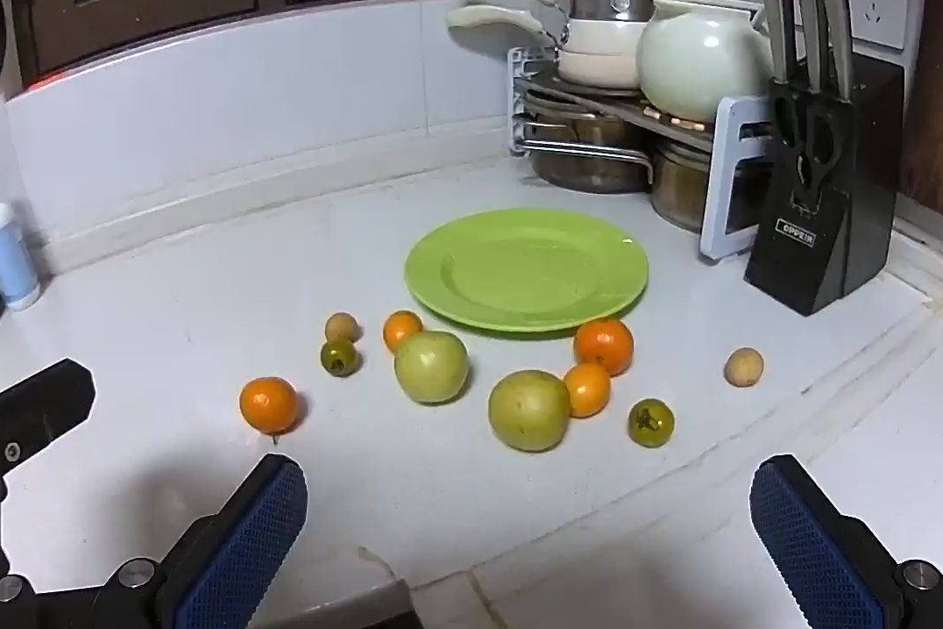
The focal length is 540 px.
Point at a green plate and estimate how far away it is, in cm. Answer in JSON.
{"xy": [509, 268], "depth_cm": 50.2}
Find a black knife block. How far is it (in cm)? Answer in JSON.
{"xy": [820, 253], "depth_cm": 41.6}
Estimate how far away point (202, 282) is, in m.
0.495
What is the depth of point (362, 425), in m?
0.341
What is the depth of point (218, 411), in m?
0.343
